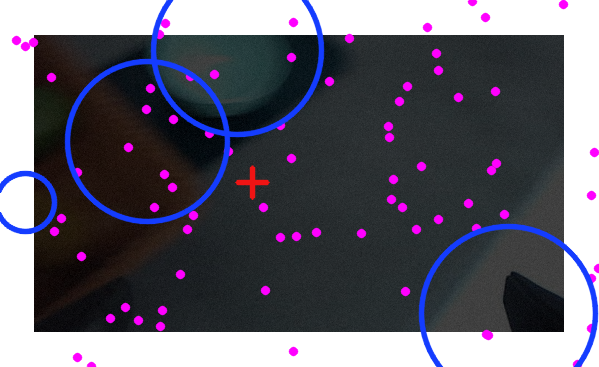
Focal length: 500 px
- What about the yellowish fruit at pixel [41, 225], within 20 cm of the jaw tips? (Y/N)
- N.
